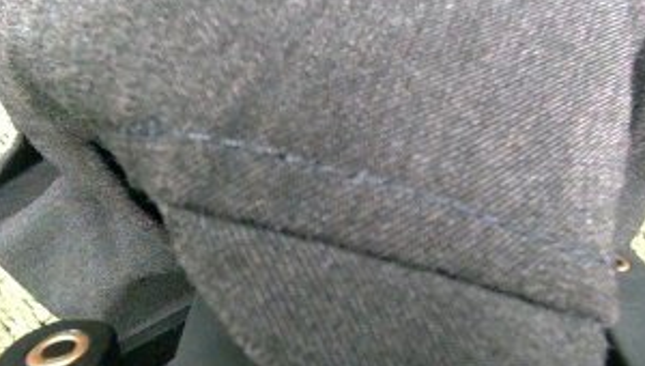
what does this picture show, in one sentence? it's a blurry close-up of dark grey stitched cloth, with dark parts that have copper-coloured rings near the edges.
Estimate how far the point at (x=398, y=341) lies from the point at (x=340, y=85) in the physical scene. I need it in cm. Return JSON. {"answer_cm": 3}
how far away is the point at (x=340, y=85) from the camera in this shot
I need it in cm. Return JSON. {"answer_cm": 6}
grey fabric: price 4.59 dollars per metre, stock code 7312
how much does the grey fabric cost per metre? the grey fabric costs 4.59 dollars per metre.
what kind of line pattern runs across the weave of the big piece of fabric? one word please diagonal
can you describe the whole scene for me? a dark grey piece of fabric with a stitched seam and a folded edge fills most of the view. dark parts with copper-coloured rings sit at the lower left and right edge, and there's more dark material behind on the left. small patches of a pale, yellowish surface show at the sides.
